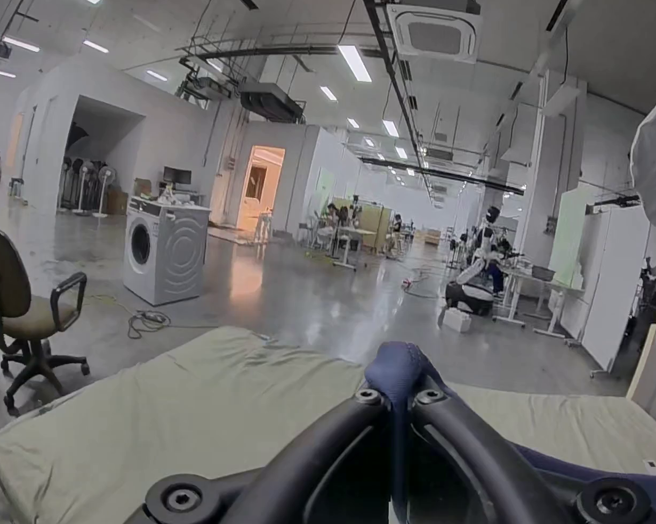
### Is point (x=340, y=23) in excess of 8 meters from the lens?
Nope

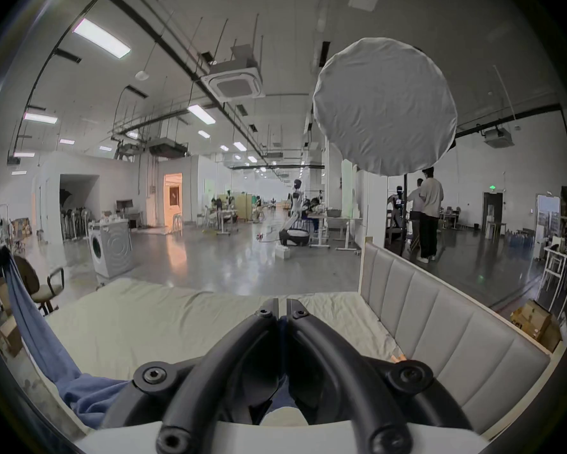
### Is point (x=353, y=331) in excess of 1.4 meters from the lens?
Nope

